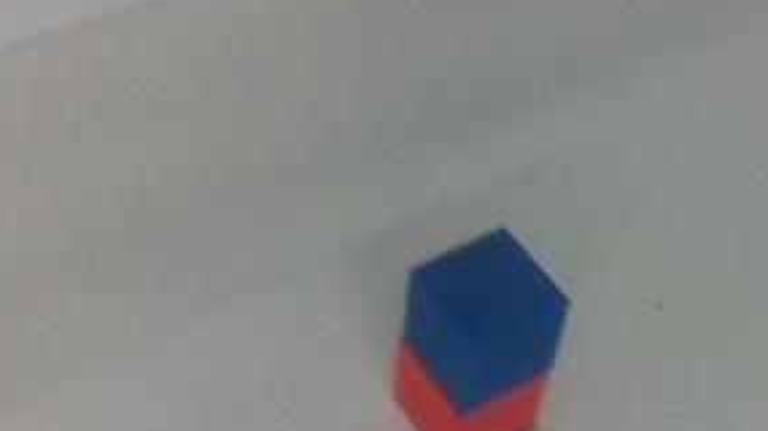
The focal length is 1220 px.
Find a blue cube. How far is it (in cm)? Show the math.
Position in the image: (489, 305)
Opposite edges: (415, 354), (551, 282)
Size in the image = √((551 − 415)² + (354 − 282)²) = 154 px
True size ≈ 6.9 cm
Depth = focal length × true size ÷ size in the image = 1220 × 6.9 ÷ 154 = 54.7 cm
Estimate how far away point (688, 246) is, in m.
0.68
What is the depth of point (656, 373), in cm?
62.6
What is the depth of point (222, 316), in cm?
61.7
